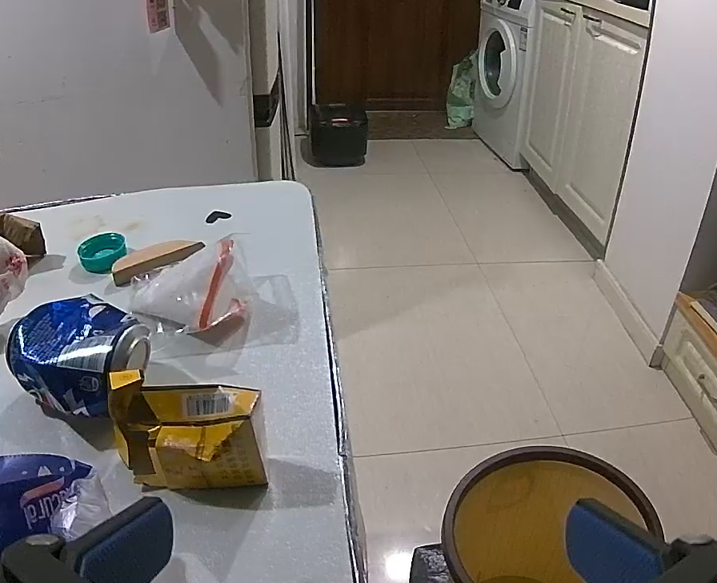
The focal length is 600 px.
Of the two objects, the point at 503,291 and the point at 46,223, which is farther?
the point at 503,291

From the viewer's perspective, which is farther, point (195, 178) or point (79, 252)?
point (195, 178)

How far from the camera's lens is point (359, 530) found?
0.319 m

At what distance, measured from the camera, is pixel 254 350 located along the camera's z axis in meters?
0.443

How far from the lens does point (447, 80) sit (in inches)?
125.58

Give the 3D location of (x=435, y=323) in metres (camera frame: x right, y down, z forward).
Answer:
(0.222, 0.092, 1.712)

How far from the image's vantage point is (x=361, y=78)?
314.3 cm

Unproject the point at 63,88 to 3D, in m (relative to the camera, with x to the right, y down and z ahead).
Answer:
(-0.598, -0.430, 1.071)

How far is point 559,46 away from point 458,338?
1.250 metres

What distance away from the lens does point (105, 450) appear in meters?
0.358

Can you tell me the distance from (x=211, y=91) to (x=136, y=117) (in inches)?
6.45

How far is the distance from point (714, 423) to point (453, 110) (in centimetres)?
229.2

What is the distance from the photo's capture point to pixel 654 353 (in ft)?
5.037

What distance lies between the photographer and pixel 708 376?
4.269 feet

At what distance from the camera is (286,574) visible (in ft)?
0.942

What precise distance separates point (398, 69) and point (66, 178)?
7.685 ft

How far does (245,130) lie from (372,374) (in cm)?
69.8

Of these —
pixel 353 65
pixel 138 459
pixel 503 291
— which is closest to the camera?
pixel 138 459

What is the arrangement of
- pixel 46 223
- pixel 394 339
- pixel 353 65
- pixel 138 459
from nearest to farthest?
pixel 138 459
pixel 46 223
pixel 394 339
pixel 353 65

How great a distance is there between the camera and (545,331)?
1.687 meters

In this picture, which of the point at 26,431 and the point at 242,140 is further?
the point at 242,140

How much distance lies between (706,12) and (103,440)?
5.010ft

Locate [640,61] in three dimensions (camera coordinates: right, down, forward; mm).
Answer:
(825, -708, 1548)
